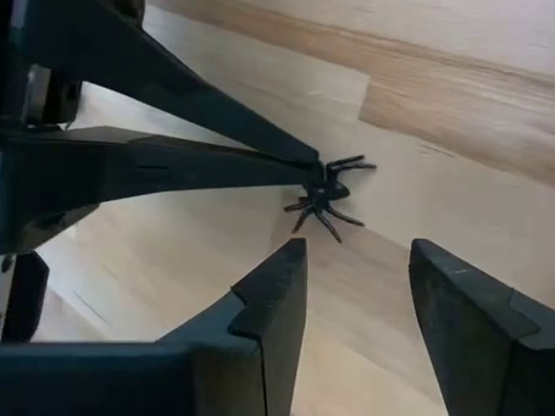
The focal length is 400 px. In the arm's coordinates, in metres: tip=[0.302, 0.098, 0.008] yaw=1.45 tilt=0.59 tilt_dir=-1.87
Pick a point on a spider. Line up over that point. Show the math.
Spider: at (327, 194)
Spot straight below the gripper: (392, 245)
Error right in the picture ≈ -0.022 m
Error up in the picture ≈ 0.012 m
Picture right, in the arm's axes = (cos(yaw), sin(yaw)) = (cos(1.45), sin(1.45)) = (0.121, 0.993)
Picture up, in the arm's axes = (-sin(yaw), cos(yaw)) = (-0.993, 0.121)
Move = error right * picture right + error up * picture up = -0.022 * (0.121, 0.993) + 0.012 * (-0.993, 0.121) = (-0.015, -0.020) m
Goal = tip + move = (0.302, 0.098) + (-0.015, -0.020) = (0.287, 0.078) m
Length of the move = sqrt((-0.015)^2 + (-0.020)^2) = 0.025 m
Lined up to begin with (within 0.02 m)? 0.025 >= 0.02, so no
